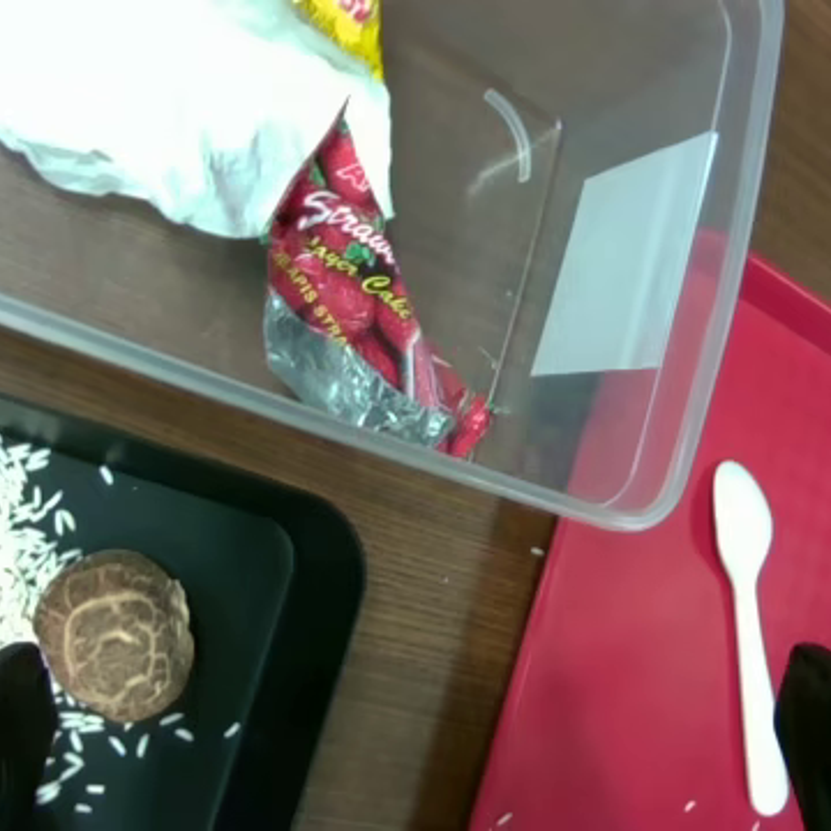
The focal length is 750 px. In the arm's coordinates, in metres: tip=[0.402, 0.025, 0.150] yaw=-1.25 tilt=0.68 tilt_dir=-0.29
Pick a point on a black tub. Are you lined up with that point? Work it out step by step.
Black tub: at (261, 580)
Spot straight below the gripper: (207, 560)
Offset right in the image ≈ 0.018 m
Offset up in the image ≈ -0.007 m
Image right, in the arm's axes = (cos(yaw), sin(yaw)) = (cos(-1.25), sin(-1.25)) = (0.315, -0.949)
Image up, in the arm's axes = (-sin(yaw), cos(yaw)) = (0.949, 0.315)
Move = offset right · image right + offset up · image up = 0.018 · (0.315, -0.949) + (-0.007) · (0.949, 0.315) = (-0.001, -0.019) m
New position = tip + move = (0.402, 0.025) + (-0.001, -0.019) = (0.401, 0.006) m
Distance to move = √((-0.001)² + (-0.019)²) = 0.019 m
Lined up (within 0.02 m)? 0.019 < 0.02, so yes
